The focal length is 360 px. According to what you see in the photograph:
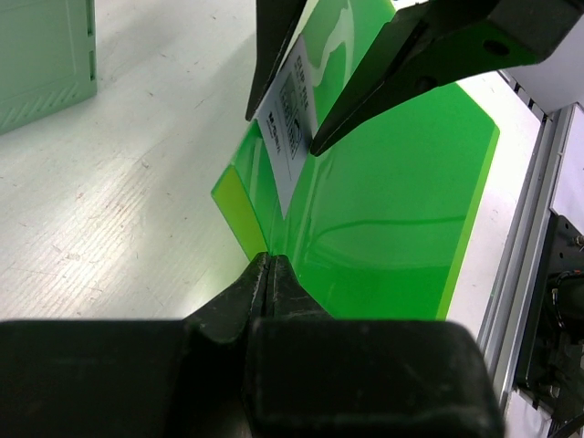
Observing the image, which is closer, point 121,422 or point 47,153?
point 121,422

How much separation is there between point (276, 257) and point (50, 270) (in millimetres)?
122

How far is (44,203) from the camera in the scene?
184 millimetres

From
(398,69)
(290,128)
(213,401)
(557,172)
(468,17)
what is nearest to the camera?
(213,401)

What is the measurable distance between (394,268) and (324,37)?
0.555 ft

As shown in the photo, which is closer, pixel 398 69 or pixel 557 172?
pixel 398 69

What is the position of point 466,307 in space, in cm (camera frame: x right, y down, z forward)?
(15.4, 7.2, 30.2)

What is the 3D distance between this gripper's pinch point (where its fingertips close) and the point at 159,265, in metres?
0.084

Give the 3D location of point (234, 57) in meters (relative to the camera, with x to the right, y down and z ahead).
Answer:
(-0.036, -0.119, 0.257)

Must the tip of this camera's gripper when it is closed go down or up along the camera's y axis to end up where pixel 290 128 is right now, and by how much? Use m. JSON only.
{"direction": "up", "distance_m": 0.058}

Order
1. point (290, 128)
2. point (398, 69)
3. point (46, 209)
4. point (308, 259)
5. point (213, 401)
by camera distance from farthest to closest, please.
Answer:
point (308, 259) → point (46, 209) → point (290, 128) → point (398, 69) → point (213, 401)

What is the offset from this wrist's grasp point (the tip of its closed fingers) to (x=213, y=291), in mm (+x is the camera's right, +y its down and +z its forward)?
(-37, 24, 63)

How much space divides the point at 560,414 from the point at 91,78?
44.9 centimetres

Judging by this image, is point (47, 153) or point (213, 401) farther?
point (47, 153)

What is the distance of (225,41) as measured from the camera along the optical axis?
256 mm

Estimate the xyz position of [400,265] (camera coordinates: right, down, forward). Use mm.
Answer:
(89, 34, 277)

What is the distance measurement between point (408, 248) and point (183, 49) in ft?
0.722

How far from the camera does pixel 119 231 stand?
0.647 ft

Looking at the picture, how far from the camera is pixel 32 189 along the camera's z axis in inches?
7.21

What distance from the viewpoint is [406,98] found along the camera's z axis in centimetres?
13.4

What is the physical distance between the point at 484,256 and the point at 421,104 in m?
0.150

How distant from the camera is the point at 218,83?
24.6 cm

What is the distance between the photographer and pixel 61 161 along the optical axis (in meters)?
0.192

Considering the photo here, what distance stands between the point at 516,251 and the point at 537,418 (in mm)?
149

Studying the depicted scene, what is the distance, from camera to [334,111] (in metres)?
0.168

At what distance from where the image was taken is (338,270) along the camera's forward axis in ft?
0.826

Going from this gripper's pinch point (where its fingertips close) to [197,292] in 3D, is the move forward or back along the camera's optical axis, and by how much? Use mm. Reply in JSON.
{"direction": "forward", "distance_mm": 59}
